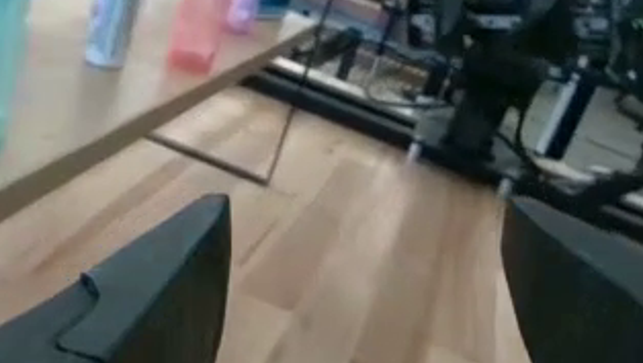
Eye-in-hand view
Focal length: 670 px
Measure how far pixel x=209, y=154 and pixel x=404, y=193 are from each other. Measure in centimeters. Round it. Pixel x=404, y=193 lies at a distance from pixel x=209, y=154 of about 19 centimeters.
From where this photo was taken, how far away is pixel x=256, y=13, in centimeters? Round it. Pixel x=256, y=13 appears at a camera distance of 44 centimeters.
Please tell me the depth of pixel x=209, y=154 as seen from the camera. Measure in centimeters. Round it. Looking through the camera, pixel x=209, y=154 is about 58 centimeters away.
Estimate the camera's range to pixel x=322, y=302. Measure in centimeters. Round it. From the viewpoint of this photo, pixel x=322, y=302 is 44 centimeters away.
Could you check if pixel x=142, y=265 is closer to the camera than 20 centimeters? yes
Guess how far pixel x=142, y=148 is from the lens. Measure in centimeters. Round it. The z-distance from the camera to pixel x=142, y=148 is 55 centimeters.
